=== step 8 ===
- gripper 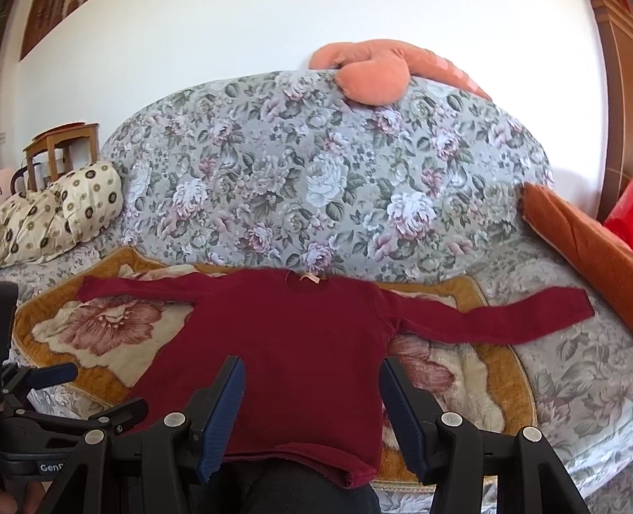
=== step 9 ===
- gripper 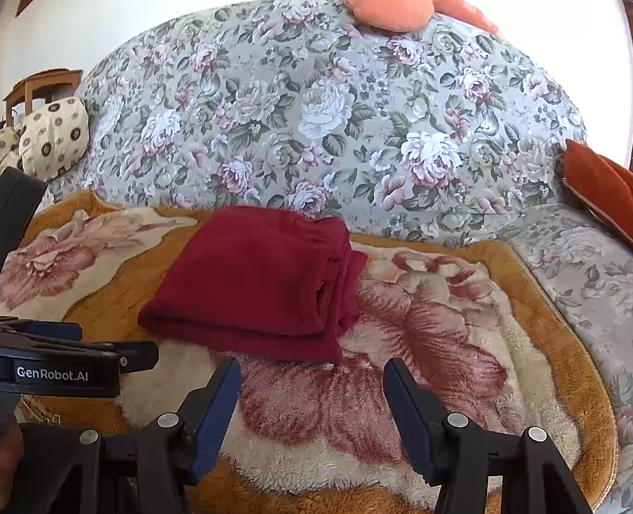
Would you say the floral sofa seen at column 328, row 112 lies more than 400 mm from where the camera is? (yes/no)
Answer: yes
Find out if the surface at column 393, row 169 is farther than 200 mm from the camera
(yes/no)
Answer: yes
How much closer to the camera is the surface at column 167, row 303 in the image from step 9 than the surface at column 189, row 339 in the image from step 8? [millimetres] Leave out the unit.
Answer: 215
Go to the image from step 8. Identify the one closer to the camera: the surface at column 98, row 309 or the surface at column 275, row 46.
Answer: surface at column 98, row 309
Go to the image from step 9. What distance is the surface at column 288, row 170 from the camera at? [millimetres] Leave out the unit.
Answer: 533
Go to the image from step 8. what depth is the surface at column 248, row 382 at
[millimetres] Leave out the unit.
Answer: 357
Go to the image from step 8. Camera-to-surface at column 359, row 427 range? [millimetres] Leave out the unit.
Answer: 296
